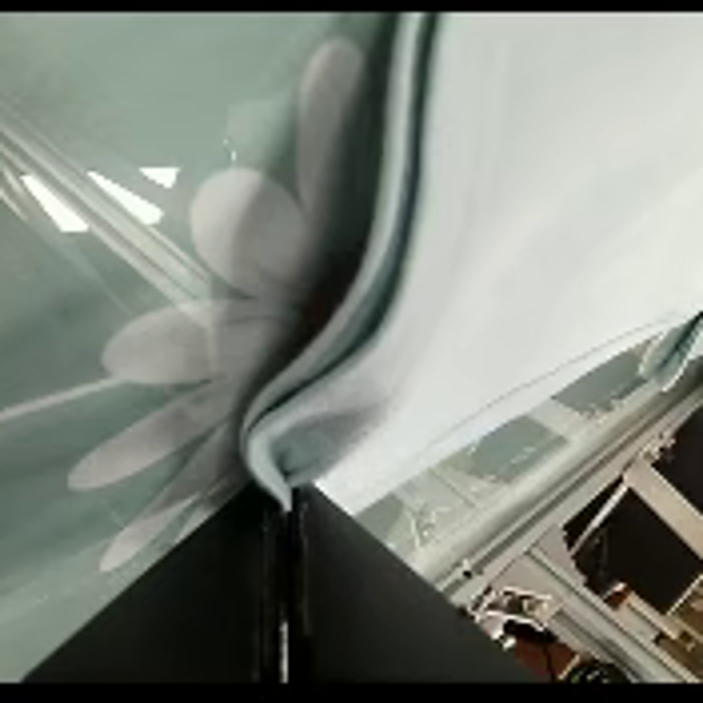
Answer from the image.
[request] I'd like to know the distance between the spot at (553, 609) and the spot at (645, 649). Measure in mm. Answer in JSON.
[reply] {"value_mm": 51}
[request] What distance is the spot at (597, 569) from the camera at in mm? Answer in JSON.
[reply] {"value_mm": 697}
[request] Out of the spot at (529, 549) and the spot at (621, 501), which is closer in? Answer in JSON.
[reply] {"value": "spot at (529, 549)"}
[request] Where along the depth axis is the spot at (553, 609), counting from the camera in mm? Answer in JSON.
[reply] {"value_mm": 489}
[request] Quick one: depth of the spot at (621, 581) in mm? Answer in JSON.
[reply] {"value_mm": 690}
